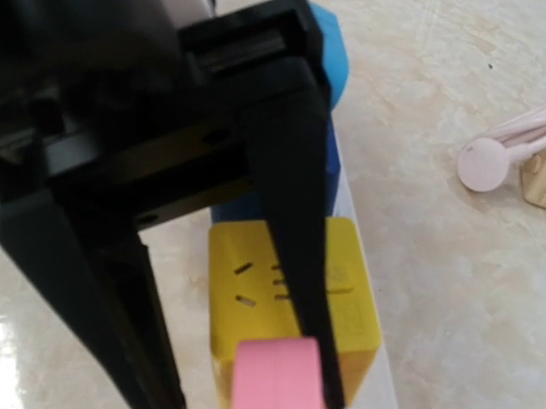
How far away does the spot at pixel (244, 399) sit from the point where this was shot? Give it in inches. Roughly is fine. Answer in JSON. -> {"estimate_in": 4}
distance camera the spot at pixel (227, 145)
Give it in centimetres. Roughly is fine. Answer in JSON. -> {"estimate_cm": 13}
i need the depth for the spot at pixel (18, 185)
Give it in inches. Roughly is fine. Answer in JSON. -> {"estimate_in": 5}
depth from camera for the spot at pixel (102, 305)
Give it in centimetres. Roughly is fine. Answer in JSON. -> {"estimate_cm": 12}
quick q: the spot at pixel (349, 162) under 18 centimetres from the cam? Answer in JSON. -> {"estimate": false}
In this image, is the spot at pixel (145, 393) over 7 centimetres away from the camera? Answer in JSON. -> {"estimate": true}
